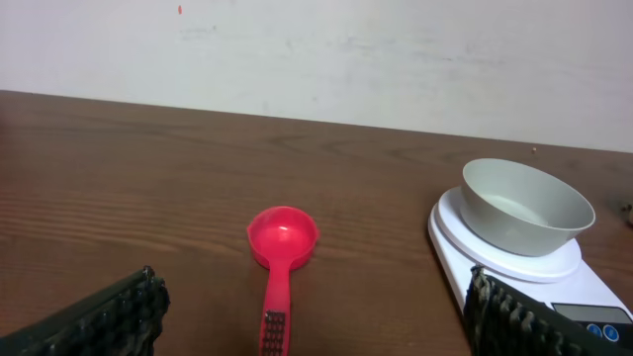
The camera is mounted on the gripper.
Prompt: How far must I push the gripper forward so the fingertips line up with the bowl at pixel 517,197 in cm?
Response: 24.6cm

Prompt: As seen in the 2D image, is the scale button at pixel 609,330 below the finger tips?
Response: Yes

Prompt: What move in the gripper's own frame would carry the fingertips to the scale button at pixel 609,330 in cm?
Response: Right by 23.9cm; down by 15.5cm; forward by 11.0cm

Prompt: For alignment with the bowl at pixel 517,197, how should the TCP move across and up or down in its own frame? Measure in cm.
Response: Right by 22.6cm; down by 10.7cm

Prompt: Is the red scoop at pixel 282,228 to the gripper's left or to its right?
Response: Left

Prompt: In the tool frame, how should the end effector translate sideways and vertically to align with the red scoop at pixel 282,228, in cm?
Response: Left by 3.7cm; down by 11.9cm

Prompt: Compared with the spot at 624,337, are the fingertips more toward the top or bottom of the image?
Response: Top

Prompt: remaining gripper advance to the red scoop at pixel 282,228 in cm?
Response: 20.1cm

